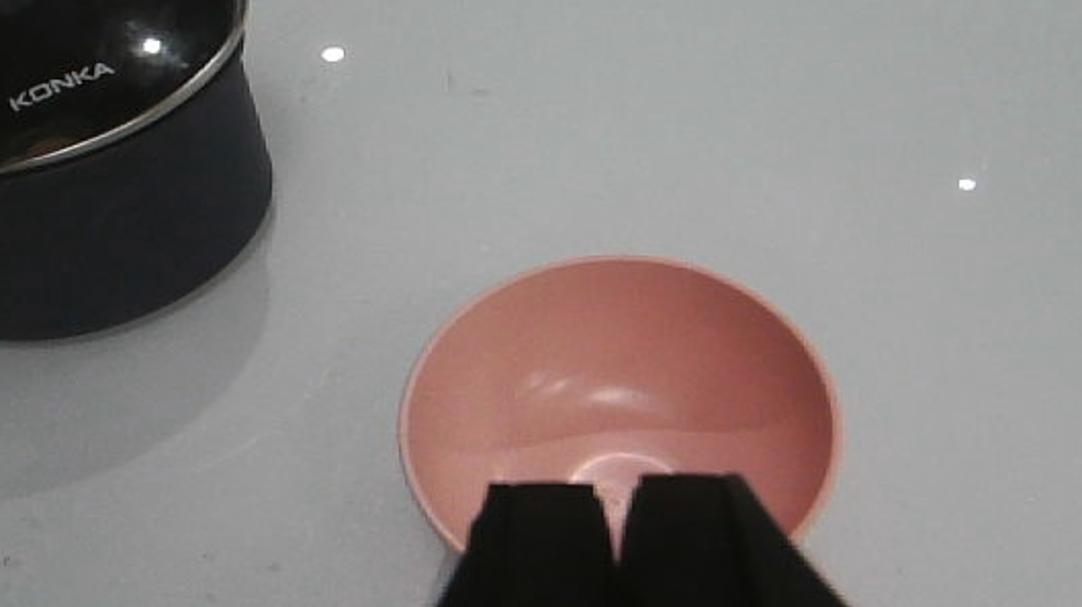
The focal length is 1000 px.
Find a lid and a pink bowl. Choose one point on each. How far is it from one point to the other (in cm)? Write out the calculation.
Lid: pixel (82, 29), depth ≈ 40.6 cm
Pink bowl: pixel (602, 370), depth ≈ 39.6 cm
Gap in the image plane ≈ 25.0 cm
Depth gap = 40.6 - 39.6 = 1.0 cm
Distance = √(gap in the image plane² + depth gap²) = √(25.0² + 1.0²) = 25.0 cm
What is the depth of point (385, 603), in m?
0.34
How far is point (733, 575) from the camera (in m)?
0.10
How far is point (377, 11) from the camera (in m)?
0.61
